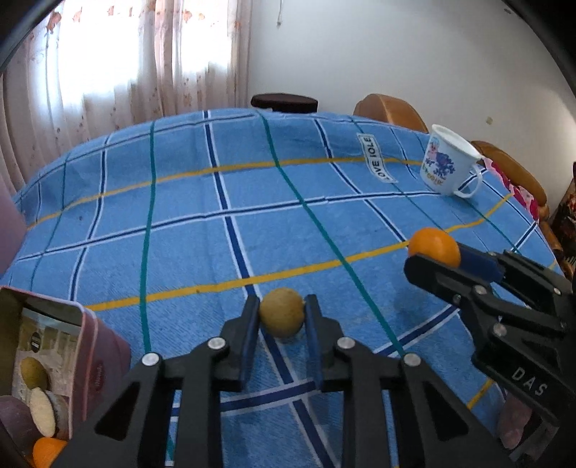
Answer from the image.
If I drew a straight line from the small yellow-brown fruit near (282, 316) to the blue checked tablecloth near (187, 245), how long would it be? 10.7 cm.
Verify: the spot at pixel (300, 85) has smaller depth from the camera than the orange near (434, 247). No.
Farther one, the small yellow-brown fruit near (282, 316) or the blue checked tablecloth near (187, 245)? The blue checked tablecloth.
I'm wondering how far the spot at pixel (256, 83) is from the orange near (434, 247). 250.8 cm.
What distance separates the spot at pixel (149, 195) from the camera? 21.1 cm.
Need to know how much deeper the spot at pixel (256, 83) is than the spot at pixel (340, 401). 177.6 cm.
